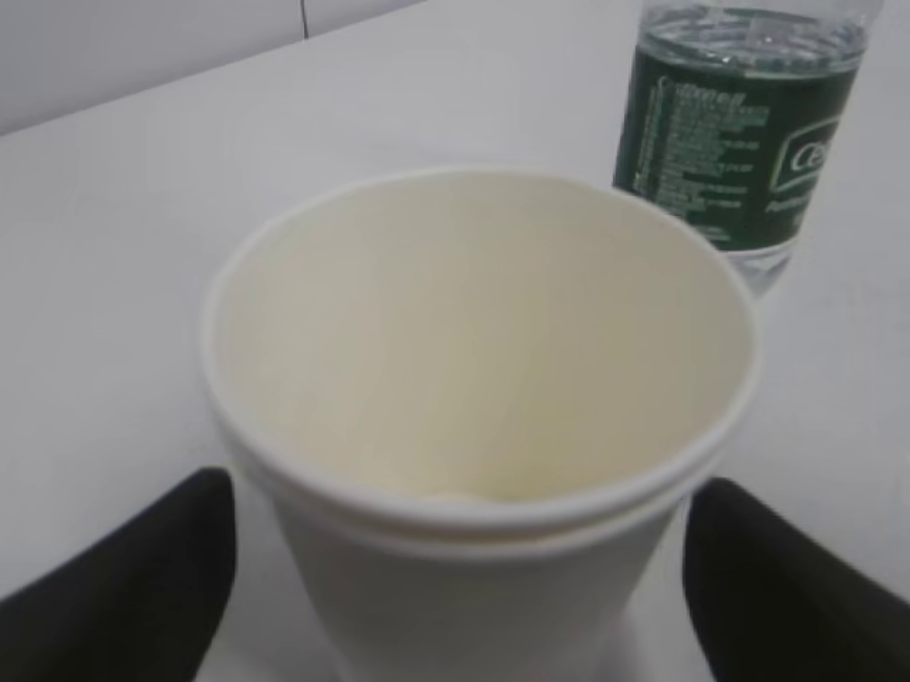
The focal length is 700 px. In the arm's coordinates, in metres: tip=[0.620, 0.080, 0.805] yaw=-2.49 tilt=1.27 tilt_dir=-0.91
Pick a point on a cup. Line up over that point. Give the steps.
Cup: pixel (477, 357)
Where the gripper would land: (473, 622)
Error right in the picture ≈ 0.002 m
Error up in the picture ≈ 0.026 m
Picture right, in the arm's axes = (cos(yaw), sin(yaw)) = (cos(-2.49), sin(-2.49)) = (-0.795, -0.606)
Picture up, in the arm's axes = (-sin(yaw), cos(yaw)) = (0.606, -0.795)
Move = error right × picture right + error up × picture up = 0.002 × (-0.795, -0.606) + 0.026 × (0.606, -0.795) = (0.014, -0.022) m
Goal = tip + move = (0.620, 0.080) + (0.014, -0.022) = (0.634, 0.058) m
Distance to move = √(0.014² + (-0.022)²) = 0.026 m
Lined up before moving (within 0.02 m)? 0.026 ≥ 0.02, so no
